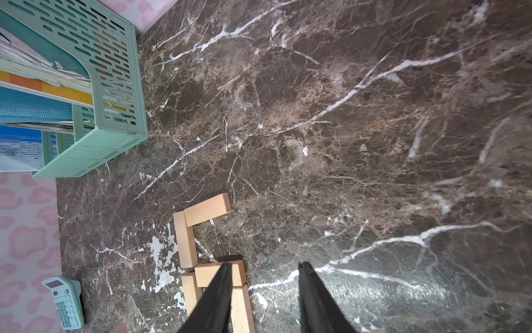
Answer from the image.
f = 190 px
The horizontal offset in the image from the tool tip to the block near (211,208) is 8.6 cm to the left.
The remaining forward travel before the fingers are even with the block near (211,208) is 17.5 cm.
